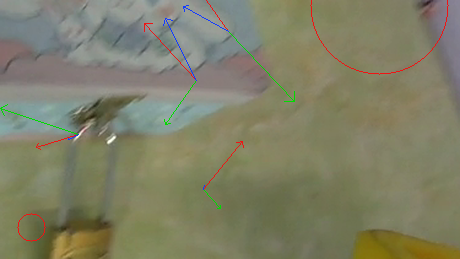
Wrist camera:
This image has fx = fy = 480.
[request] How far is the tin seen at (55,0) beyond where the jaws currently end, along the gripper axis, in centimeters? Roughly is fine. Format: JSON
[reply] {"estimate_cm": 10}
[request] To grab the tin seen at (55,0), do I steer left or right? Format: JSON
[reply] {"estimate": "left"}
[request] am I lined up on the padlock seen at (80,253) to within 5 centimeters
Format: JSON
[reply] {"estimate": false}
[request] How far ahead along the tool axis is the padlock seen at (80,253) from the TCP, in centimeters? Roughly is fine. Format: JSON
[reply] {"estimate_cm": 7}
